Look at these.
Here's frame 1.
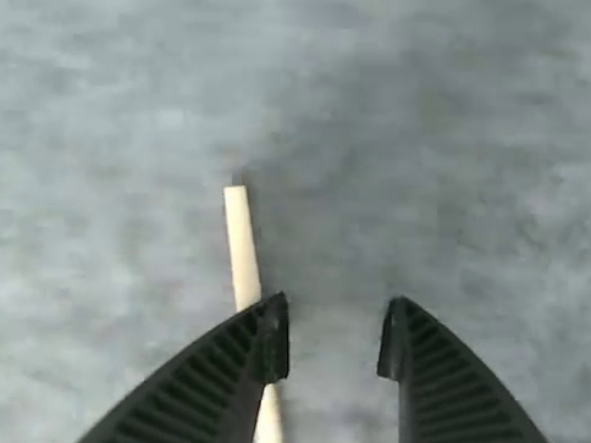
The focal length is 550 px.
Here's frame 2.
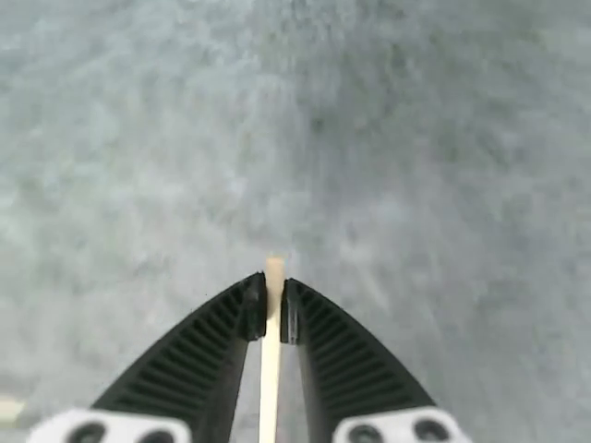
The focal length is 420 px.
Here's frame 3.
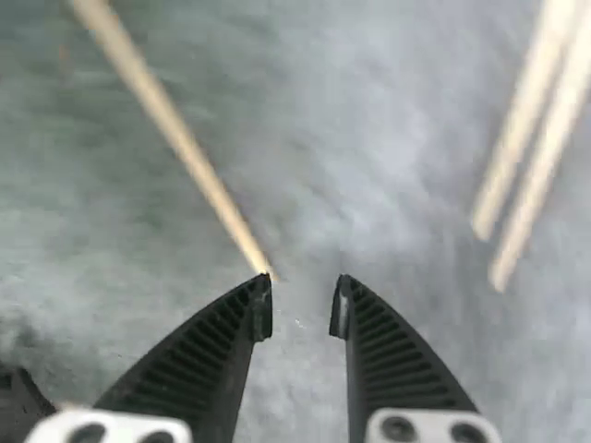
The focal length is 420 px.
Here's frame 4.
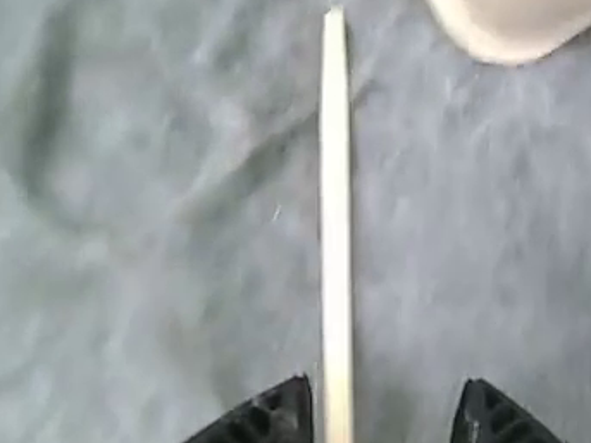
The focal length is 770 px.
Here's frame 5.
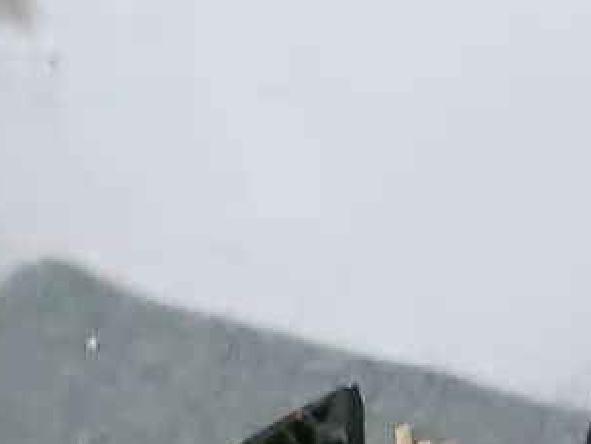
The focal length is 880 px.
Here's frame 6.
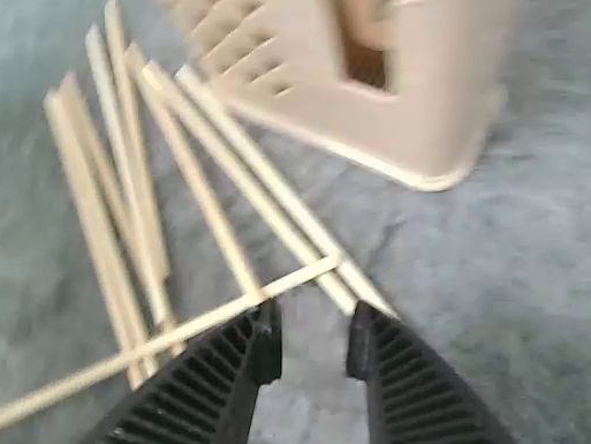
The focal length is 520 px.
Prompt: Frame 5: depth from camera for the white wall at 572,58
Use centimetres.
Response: 39.6

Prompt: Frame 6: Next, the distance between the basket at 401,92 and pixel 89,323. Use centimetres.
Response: 16.9

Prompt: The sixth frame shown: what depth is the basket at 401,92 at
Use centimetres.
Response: 19.5

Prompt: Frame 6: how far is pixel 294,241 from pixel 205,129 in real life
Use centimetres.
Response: 8.3

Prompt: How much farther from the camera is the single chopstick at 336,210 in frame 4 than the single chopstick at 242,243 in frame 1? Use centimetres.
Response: 5.1

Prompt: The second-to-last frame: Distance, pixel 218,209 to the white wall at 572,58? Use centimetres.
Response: 28.1

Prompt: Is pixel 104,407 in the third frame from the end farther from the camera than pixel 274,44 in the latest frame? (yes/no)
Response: no

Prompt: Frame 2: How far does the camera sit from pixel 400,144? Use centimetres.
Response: 15.4

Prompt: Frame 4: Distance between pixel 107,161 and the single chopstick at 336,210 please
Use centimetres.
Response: 5.0

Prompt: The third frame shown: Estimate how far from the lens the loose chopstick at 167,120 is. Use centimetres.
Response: 16.0

